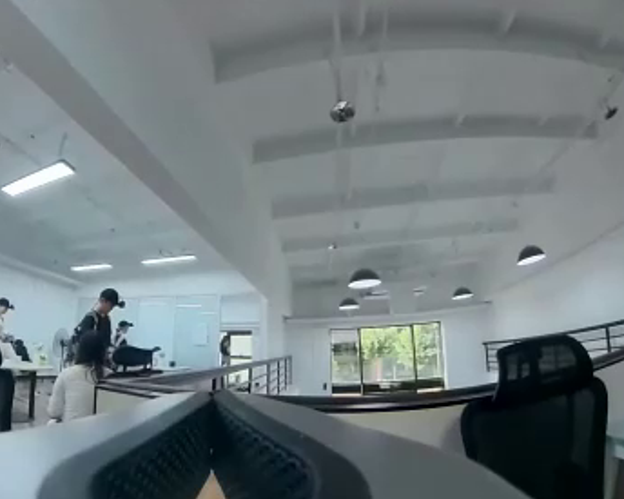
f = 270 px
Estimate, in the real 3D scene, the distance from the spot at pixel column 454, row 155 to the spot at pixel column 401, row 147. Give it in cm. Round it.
90 cm
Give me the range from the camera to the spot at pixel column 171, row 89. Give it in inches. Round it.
58 in
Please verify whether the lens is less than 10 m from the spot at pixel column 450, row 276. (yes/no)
Yes
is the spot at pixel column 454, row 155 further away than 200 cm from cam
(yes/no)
Yes
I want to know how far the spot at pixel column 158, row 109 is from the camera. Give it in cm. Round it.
130 cm
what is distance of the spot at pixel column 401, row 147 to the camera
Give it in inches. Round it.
148 in
